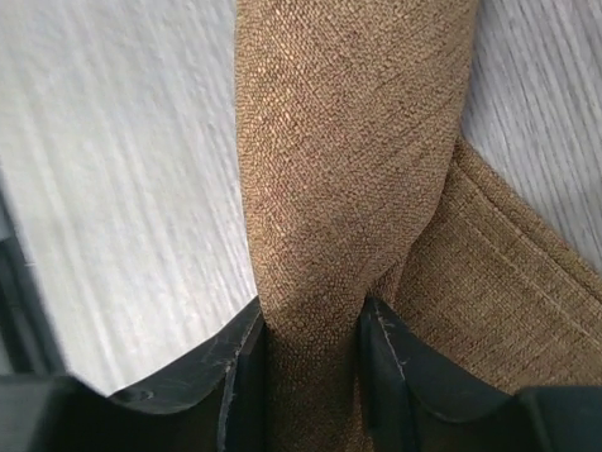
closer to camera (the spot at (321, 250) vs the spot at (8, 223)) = spot at (321, 250)
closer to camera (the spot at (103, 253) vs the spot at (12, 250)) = spot at (103, 253)
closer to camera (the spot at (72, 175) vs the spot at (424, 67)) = spot at (424, 67)
